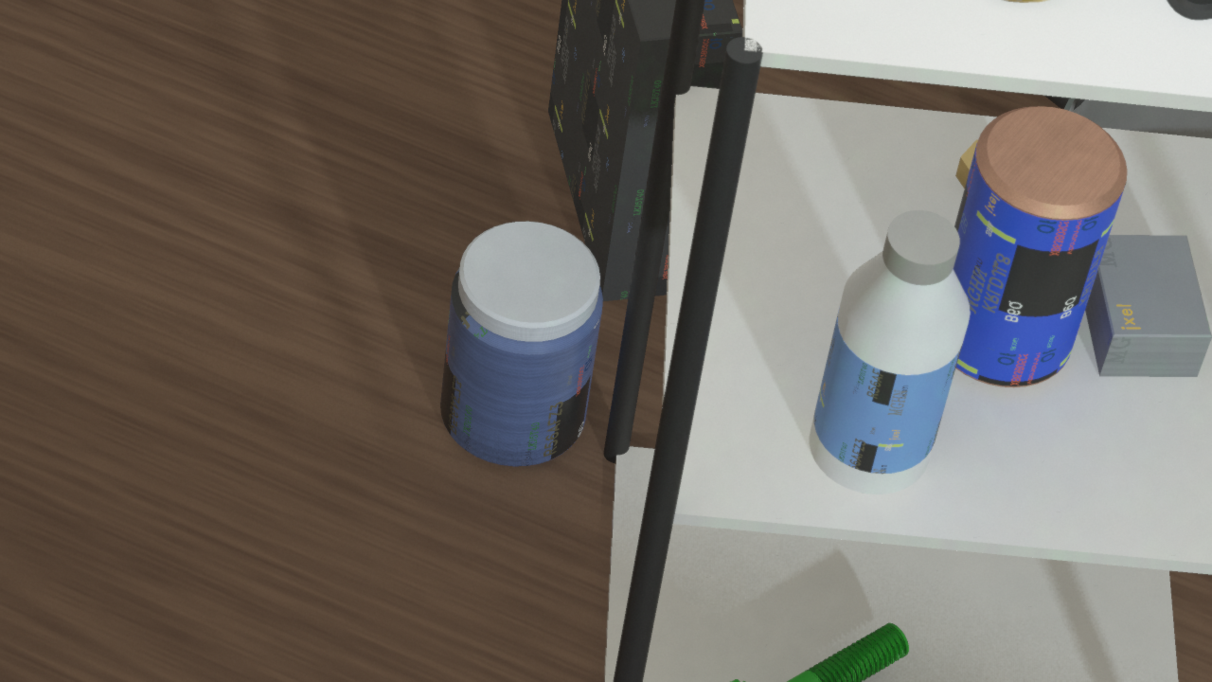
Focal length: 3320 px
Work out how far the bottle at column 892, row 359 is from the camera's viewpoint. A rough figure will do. 1.4 metres
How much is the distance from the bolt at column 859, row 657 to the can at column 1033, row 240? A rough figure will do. 0.4 metres
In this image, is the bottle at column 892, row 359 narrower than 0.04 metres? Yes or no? No
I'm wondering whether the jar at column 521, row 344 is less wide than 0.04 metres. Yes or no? No
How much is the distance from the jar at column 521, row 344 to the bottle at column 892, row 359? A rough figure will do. 0.4 metres
